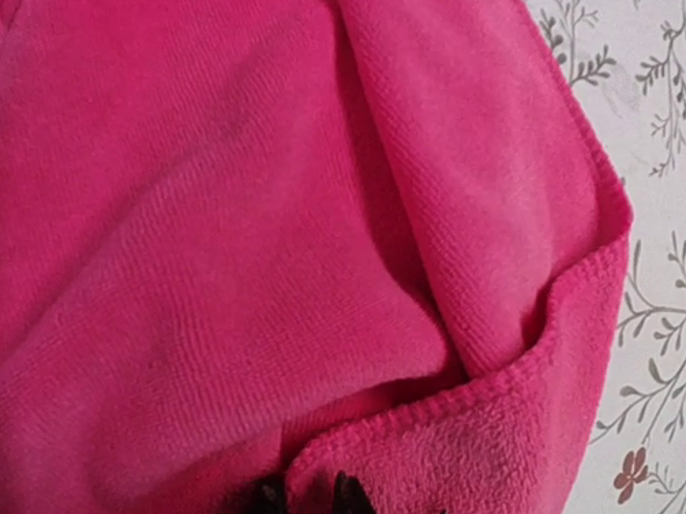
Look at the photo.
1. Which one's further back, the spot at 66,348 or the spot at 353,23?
The spot at 353,23.
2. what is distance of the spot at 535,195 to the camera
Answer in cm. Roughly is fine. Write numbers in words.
Eleven centimetres.
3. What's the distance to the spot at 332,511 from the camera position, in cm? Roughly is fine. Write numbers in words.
Eight centimetres.
